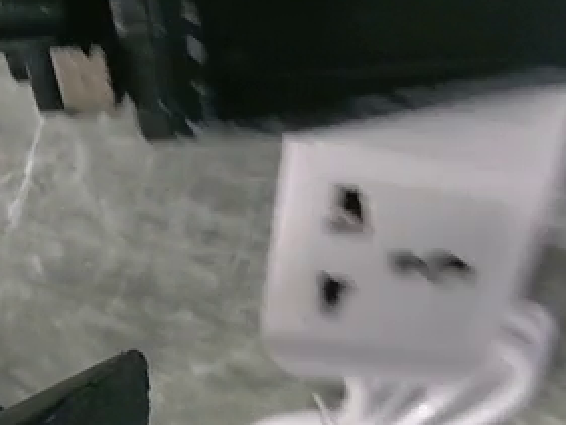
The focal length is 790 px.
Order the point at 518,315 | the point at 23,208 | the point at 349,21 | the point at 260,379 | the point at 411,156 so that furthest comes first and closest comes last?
the point at 23,208 > the point at 260,379 > the point at 518,315 > the point at 411,156 > the point at 349,21

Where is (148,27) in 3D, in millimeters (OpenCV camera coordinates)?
(-16, -23, 104)

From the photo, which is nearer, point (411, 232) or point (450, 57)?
point (450, 57)

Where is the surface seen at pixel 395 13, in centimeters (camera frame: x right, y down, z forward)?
(1.6, -2.8, 11.5)

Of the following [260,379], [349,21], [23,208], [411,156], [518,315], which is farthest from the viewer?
[23,208]

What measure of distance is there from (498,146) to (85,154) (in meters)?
0.237

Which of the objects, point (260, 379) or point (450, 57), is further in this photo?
point (260, 379)

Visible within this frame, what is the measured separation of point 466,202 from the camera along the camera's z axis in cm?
14.2

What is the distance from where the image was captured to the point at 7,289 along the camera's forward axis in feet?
1.329

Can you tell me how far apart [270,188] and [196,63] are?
18.5cm

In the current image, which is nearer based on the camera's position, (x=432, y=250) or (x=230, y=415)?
(x=432, y=250)

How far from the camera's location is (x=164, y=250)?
0.332 meters

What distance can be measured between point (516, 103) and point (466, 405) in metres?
0.135

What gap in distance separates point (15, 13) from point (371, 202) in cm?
6.6

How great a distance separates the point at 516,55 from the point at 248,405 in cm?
24.4

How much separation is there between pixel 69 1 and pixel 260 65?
0.082ft

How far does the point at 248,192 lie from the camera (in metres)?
0.297

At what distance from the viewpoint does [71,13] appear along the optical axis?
0.347 ft

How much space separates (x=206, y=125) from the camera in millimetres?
110

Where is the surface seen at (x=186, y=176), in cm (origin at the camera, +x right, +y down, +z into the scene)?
(-3.6, -1.3, 31.3)

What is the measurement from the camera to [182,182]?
0.315 meters

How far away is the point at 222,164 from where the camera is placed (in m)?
0.301

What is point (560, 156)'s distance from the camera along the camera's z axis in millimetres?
137
